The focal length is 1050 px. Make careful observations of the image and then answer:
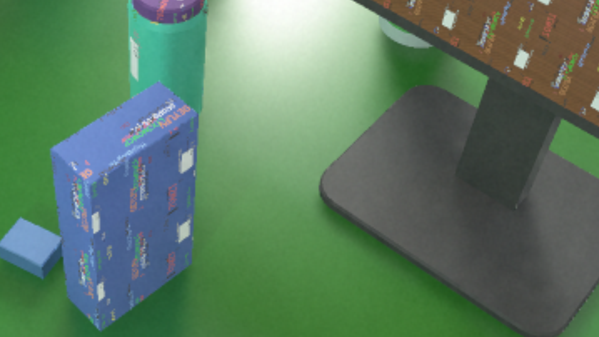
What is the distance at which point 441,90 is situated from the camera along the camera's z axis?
3.049ft

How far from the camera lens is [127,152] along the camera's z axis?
2.097 feet

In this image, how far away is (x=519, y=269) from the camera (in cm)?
81.7

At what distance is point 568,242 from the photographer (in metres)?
0.84

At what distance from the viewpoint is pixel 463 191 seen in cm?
86.0

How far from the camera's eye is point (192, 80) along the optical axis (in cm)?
84.0
